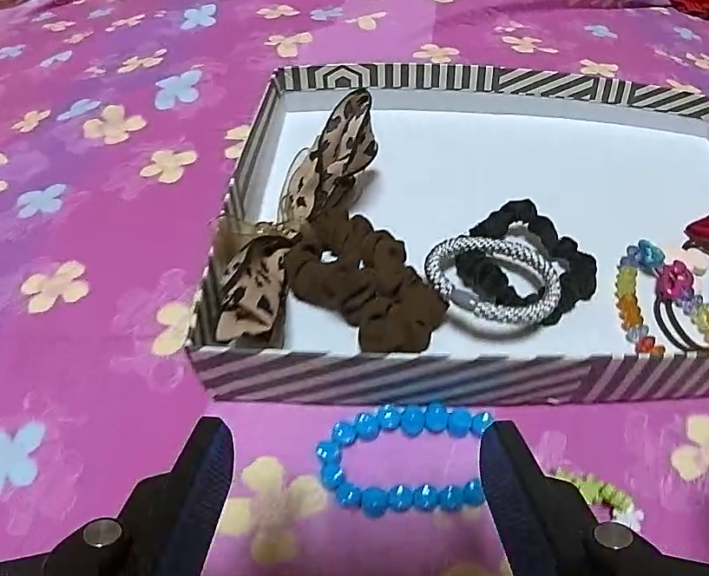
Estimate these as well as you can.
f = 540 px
Q: distance between the bed cover located at (58, 346) and the box located at (535, 376)? Roughly is fine. -> About 22 cm apart.
Please determine how far apart the point at (410, 307) and the point at (187, 30) are. Roughly is fine. -> My estimate is 44 cm.
How far away does the point at (410, 307) sit from the point where this was shot? Roughly is fine. -> About 22 cm from the camera.
The box located at (535, 376) is it farther from camera than the bed cover located at (58, 346)? (yes/no) -> no
What is the distance between the camera and the point at (111, 460)? Roughly is fine. -> I'd say 19 cm.
Does the camera see the point at (295, 355) at a greater distance than the point at (490, 314)? (yes/no) -> no
nearer the camera? the point at (187, 30) or the point at (489, 403) -> I'd say the point at (489, 403).
